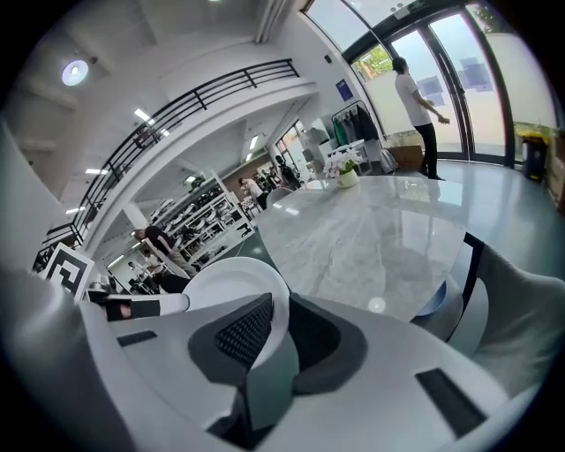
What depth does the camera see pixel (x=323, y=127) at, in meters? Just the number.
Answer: 2.85
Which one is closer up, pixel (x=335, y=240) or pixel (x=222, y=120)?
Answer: pixel (x=335, y=240)
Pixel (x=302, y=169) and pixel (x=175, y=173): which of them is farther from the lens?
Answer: pixel (x=302, y=169)
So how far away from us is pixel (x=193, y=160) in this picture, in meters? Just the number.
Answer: 3.12
